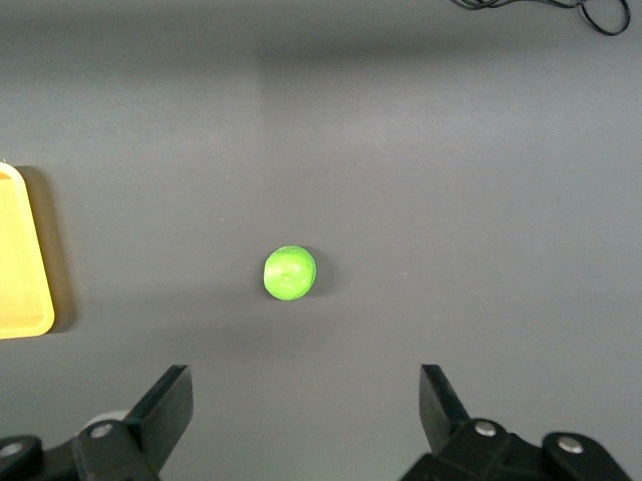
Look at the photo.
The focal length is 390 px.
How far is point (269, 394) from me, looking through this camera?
64.6 cm
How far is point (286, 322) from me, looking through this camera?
62.2 cm
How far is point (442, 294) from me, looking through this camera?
61.1 cm
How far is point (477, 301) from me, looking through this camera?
61.3 cm
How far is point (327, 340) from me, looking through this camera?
62.7 cm
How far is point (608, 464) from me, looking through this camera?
9.0 cm
